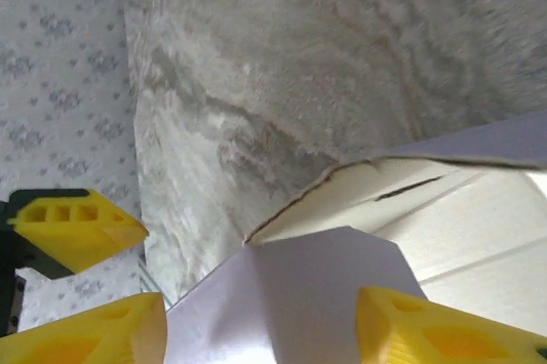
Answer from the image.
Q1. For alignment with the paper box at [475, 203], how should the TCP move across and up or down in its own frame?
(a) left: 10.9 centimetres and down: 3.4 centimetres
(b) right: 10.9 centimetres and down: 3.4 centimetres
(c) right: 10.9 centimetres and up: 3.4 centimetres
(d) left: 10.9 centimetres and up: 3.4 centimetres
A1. (b)

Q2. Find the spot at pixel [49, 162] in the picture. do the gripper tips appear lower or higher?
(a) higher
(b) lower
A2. (b)

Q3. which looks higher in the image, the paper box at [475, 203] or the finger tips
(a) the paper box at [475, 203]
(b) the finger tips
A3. (a)

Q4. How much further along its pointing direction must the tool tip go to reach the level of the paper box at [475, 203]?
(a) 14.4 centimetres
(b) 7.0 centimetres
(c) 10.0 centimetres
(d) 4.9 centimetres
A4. (c)

